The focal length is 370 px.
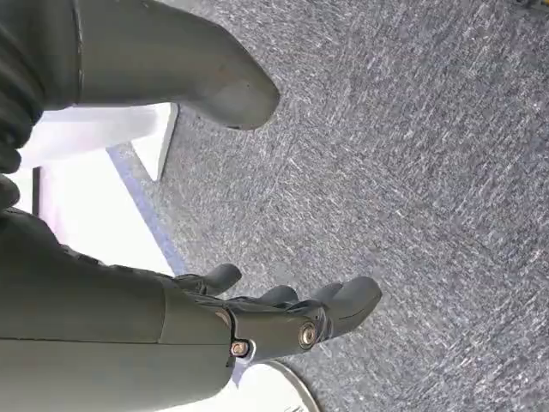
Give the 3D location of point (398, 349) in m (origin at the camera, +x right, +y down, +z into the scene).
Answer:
(0.252, 0.292, 0.745)

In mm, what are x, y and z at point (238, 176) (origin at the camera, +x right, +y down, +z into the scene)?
(-106, -86, 1089)

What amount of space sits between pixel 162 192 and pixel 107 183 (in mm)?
524

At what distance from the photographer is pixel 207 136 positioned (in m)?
1.18

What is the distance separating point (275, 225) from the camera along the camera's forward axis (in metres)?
0.99

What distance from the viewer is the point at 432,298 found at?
678 millimetres

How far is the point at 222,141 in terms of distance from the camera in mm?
1126

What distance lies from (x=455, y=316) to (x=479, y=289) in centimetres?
7.0

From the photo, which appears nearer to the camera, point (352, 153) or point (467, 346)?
point (467, 346)

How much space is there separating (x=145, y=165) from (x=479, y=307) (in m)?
1.28

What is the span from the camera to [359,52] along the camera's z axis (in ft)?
2.45

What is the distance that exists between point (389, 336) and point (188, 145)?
88.2 centimetres

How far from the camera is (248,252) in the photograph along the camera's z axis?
1.09 m

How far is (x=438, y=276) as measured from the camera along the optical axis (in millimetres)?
665

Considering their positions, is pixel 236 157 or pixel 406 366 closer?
pixel 406 366

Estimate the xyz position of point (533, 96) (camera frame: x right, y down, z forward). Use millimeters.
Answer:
(375, -158, 529)

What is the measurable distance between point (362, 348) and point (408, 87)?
1.816 feet

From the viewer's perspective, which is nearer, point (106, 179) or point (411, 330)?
point (411, 330)

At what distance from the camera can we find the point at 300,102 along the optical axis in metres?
0.88

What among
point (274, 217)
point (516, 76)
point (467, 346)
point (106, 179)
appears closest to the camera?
point (516, 76)

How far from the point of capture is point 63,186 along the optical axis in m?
2.33

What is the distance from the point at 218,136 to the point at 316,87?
40.8 cm

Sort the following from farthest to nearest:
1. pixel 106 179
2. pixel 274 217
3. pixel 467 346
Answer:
pixel 106 179, pixel 274 217, pixel 467 346
